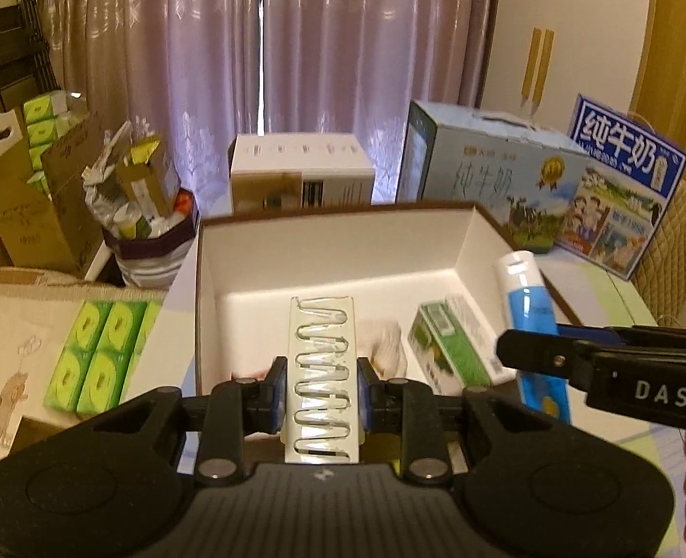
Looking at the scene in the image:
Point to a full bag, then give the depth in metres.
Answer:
(150, 222), 0.875 metres

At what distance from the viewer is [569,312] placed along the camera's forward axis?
0.308 meters

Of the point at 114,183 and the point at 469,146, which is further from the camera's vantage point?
the point at 114,183

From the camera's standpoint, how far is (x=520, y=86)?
88.6 centimetres

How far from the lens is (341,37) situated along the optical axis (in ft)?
3.635

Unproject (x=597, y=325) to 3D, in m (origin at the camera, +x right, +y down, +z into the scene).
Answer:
(0.394, 0.071, 0.454)

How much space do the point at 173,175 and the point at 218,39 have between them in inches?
24.01

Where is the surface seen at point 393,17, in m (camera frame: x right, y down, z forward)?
(0.194, -0.937, 1.041)

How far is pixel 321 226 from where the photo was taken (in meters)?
0.401

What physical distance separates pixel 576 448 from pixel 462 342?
0.966ft

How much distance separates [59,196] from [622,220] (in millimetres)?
1267

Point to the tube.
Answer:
[532,309]

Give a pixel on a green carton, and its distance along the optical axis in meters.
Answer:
(450, 343), 0.342 meters

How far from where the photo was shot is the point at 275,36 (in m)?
1.066

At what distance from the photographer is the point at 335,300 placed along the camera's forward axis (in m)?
0.149

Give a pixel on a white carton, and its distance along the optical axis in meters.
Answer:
(300, 164), 0.430 meters

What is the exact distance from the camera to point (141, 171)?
79.8cm

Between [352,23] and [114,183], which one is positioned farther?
[352,23]

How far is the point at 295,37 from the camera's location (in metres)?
1.098

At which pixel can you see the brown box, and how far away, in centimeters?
(334, 261), 44.1 centimeters

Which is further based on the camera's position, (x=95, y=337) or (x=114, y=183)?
(x=114, y=183)

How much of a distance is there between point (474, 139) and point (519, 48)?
0.787m
